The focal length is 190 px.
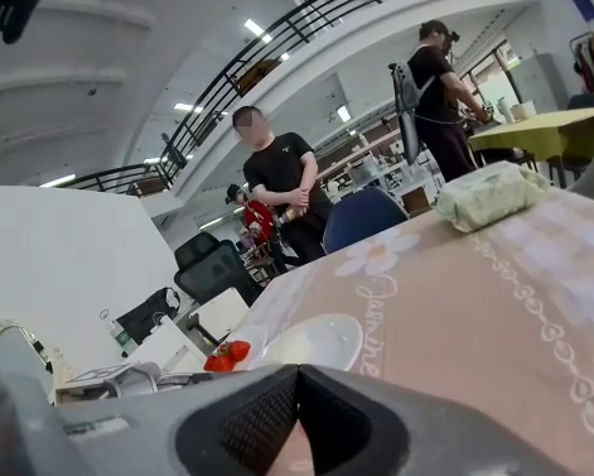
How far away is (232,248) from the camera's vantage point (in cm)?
130.6

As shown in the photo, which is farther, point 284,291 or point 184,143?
point 184,143

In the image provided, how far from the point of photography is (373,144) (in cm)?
236.5

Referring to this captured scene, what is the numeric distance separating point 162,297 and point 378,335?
1369 millimetres

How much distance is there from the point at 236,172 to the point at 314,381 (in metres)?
4.135

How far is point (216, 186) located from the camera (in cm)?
380.5

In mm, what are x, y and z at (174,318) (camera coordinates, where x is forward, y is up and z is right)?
(1069, -513, -823)

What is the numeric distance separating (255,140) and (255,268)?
2.913 feet

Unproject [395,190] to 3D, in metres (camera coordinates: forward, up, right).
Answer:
(2.680, 0.750, 1.461)

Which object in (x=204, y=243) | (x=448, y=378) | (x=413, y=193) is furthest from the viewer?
(x=413, y=193)

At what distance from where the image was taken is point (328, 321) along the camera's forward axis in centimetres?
22.8

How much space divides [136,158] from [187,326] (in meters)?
4.399

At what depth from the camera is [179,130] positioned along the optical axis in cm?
315.8

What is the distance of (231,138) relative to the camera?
2744 mm

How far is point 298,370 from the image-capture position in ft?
0.283

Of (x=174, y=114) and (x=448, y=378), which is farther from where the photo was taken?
(x=174, y=114)

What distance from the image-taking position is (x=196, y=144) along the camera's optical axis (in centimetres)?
318.2

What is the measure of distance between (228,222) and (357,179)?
3303 millimetres

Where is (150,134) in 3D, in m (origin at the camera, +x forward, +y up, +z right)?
(3.332, 2.298, -3.066)

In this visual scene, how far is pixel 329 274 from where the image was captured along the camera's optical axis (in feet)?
1.207

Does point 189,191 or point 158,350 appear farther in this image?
point 189,191

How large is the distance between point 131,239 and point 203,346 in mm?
1208

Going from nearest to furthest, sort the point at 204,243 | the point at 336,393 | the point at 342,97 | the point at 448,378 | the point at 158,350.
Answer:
the point at 336,393, the point at 448,378, the point at 158,350, the point at 204,243, the point at 342,97
